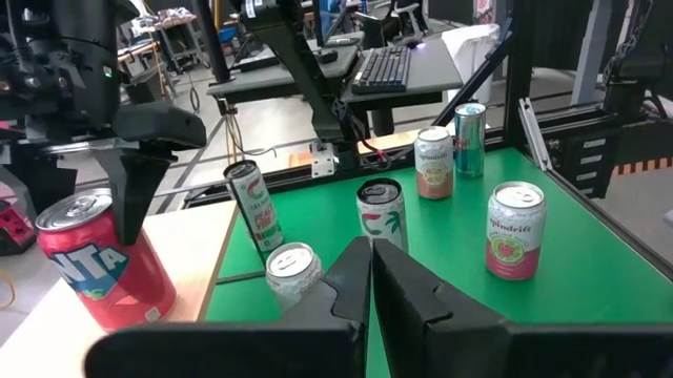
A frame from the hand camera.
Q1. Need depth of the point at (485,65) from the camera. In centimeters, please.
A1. 64.9 cm

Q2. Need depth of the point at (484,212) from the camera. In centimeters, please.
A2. 57.5 cm

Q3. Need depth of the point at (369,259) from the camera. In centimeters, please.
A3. 8.9 cm

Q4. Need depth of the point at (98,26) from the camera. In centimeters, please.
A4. 26.4 cm

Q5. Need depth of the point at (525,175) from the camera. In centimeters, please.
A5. 63.7 cm

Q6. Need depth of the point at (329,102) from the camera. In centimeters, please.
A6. 64.8 cm

